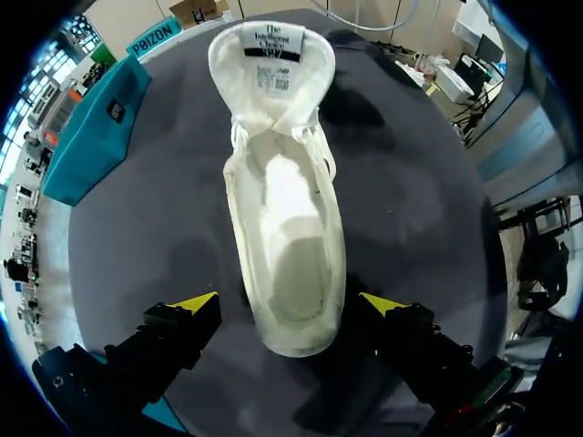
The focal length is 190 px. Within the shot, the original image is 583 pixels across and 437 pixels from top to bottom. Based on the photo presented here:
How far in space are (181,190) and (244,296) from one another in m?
0.170

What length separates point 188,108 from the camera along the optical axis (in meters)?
0.284

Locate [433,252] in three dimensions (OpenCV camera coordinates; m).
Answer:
(0.182, 0.038, 0.194)

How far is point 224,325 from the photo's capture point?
197 millimetres

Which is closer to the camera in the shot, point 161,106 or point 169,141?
point 169,141

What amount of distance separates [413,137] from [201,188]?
321 millimetres

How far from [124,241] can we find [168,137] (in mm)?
200

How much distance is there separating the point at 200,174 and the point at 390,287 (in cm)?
28.4

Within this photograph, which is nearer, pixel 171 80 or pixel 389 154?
pixel 389 154

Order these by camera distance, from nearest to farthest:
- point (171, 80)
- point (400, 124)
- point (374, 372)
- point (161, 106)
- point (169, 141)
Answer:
point (374, 372)
point (400, 124)
point (169, 141)
point (161, 106)
point (171, 80)

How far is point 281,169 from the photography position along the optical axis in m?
0.214

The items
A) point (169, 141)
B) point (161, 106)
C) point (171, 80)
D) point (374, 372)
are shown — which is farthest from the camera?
point (171, 80)

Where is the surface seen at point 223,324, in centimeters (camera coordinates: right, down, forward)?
(-7.9, 12.1, 19.8)

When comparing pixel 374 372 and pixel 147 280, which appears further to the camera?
pixel 147 280

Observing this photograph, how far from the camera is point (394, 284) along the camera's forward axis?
0.191 meters

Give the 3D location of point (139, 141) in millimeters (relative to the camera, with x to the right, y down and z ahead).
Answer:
(-311, -169, 282)

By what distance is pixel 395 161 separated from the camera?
0.736ft

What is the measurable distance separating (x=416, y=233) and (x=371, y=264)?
0.242 feet

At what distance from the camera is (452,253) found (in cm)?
18.9

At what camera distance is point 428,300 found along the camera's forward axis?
0.181 metres

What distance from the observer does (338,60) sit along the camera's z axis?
0.288 metres

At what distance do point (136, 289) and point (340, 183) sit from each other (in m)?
0.335

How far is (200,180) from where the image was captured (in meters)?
0.242
